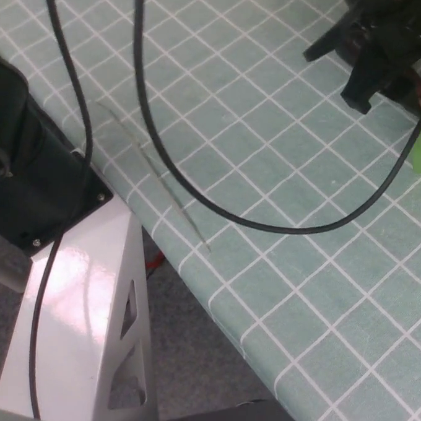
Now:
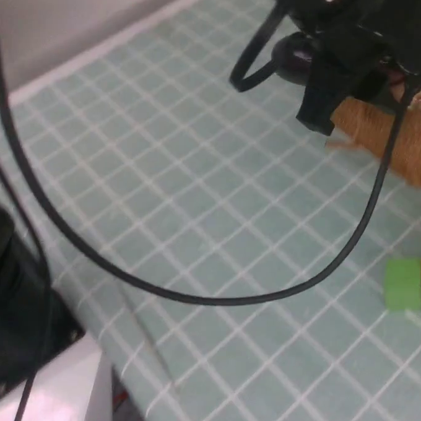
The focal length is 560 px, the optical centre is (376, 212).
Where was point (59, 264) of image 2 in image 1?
[81, 131]
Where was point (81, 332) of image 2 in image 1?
[108, 195]
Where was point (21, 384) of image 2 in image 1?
[54, 239]
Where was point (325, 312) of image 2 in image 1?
[352, 184]
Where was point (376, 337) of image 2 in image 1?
[403, 208]
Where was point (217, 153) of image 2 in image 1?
[239, 23]
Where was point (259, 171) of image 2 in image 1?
[280, 43]
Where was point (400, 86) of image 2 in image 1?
moved
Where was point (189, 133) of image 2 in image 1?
[210, 2]
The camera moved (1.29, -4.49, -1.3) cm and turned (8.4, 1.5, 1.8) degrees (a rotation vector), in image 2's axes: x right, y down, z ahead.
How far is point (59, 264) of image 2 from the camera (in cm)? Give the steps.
Match in image 1: (81, 131)
Lens distortion: small
Corrected for the turn = (81, 131) rotated by (-8.4, -1.5, -1.8) degrees = (64, 223)
Parallax in y = 223 − 264 = -41 px
Pixels from centre = 223 − 212 = 11 px
Depth = (focal length × move down − pixels from centre × move ahead) / parallax = (560 × (-4.49) − 11 × (-1.3)) / (-41) = (-2514.4 − (-14.3)) / (-41) = -2500.1 / (-41) = 61.0 cm
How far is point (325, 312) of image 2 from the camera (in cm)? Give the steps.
Match in image 1: (352, 184)
Lens distortion: small
Corrected for the turn = (352, 184) rotated by (-8.4, -1.5, -1.8) degrees = (338, 267)
Parallax in y = 267 − 312 = -45 px
Pixels from centre = 267 − 212 = 55 px
Depth = (focal length × move down − pixels from centre × move ahead) / parallax = (560 × (-4.49) − 55 × (-1.3)) / (-45) = (-2514.4 − (-71.5)) / (-45) = -2442.9 / (-45) = 54.3 cm
